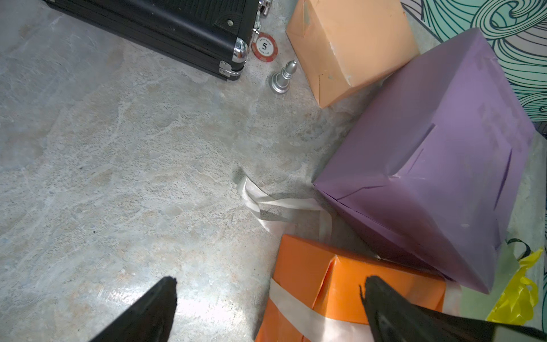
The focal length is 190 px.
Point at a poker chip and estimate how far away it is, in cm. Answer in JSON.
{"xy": [264, 47], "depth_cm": 27.4}
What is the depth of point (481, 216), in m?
0.196
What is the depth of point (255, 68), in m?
0.269
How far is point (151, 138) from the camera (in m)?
0.217
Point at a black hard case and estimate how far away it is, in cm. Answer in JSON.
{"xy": [165, 26], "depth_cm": 18.4}
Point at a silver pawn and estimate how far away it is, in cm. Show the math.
Position in the image: (283, 78)
Edge pixels: (271, 89), (296, 70)
Apparent size = √((296 − 271)² + (89 − 70)²) = 31 px
Real size ≈ 4.2 cm
Distance = focal length × real size ÷ apparent size = 190 × 4.2 ÷ 31 = 25.7 cm
